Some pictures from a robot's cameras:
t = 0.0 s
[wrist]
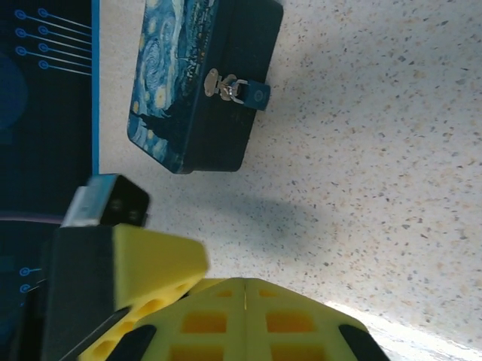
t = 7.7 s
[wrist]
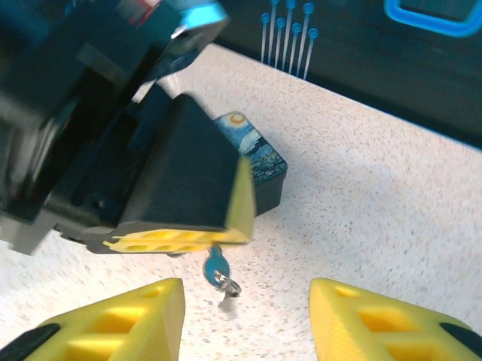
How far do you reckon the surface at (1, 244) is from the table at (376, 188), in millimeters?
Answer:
511
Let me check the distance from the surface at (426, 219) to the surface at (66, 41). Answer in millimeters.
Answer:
444
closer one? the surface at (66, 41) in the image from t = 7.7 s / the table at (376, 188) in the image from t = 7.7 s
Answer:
surface at (66, 41) in the image from t = 7.7 s
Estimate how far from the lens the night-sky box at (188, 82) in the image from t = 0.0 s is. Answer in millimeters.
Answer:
252
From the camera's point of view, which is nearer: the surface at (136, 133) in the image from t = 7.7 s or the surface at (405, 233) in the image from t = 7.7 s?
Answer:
surface at (136, 133) in the image from t = 7.7 s
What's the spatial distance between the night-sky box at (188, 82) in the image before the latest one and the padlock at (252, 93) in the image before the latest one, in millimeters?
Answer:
58
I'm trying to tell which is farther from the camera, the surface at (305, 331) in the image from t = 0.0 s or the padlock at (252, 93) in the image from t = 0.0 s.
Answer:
padlock at (252, 93) in the image from t = 0.0 s
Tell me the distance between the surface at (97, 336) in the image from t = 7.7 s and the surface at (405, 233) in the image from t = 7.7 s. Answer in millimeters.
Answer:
403
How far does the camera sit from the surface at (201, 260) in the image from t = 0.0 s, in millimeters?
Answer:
125
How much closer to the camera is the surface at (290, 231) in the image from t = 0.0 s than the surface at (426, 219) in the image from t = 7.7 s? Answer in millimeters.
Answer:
125
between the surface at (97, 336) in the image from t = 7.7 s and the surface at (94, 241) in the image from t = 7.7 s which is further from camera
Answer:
surface at (94, 241) in the image from t = 7.7 s
